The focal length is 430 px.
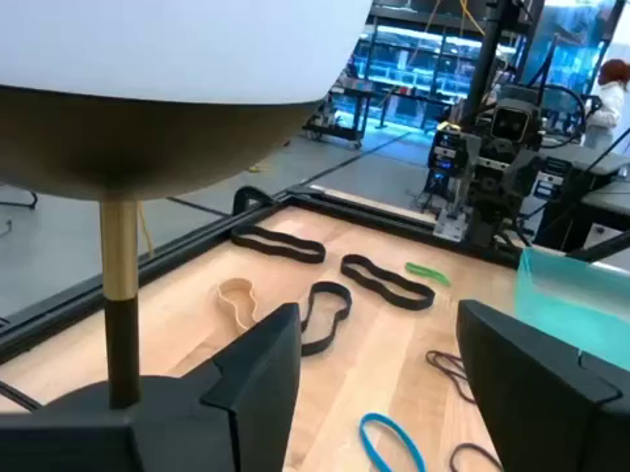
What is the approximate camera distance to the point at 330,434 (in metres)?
0.33

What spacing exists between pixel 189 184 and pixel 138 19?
5.8 centimetres

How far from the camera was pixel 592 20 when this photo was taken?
4.16 metres

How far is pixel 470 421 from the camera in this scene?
14.36 inches

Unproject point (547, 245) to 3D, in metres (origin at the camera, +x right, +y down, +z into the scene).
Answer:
(0.652, 0.028, 1.152)

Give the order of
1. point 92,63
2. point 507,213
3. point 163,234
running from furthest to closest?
point 163,234, point 507,213, point 92,63

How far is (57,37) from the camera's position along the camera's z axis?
95mm

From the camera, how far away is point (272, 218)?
0.75 m

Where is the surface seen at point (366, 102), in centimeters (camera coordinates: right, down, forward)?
(63.0, -161.1, 513.5)

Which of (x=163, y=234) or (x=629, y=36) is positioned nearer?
(x=163, y=234)

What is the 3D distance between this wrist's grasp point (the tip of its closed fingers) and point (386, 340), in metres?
0.37

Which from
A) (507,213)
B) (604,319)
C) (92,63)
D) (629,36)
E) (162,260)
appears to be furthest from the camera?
(629,36)

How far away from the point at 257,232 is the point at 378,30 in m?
5.00

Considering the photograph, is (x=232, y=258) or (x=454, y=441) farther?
(x=232, y=258)

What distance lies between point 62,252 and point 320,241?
80.58 inches

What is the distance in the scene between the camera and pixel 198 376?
68mm

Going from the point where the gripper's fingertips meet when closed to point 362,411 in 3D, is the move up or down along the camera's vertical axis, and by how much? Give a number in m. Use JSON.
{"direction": "down", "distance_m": 0.129}

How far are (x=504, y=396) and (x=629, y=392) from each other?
0.083 feet

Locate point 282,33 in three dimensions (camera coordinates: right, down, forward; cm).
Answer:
(-0.9, -5.8, 12.3)

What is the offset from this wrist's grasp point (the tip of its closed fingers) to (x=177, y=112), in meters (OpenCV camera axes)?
(-0.051, -0.053, 0.004)

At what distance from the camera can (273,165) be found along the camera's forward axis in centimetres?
432.4

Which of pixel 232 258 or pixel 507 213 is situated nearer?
pixel 232 258

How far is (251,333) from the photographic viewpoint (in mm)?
86

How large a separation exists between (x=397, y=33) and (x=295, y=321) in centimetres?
543.9

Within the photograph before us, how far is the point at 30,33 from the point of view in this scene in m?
0.09

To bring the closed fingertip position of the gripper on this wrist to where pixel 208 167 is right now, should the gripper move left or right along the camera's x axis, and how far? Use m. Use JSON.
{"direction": "left", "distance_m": 0.050}
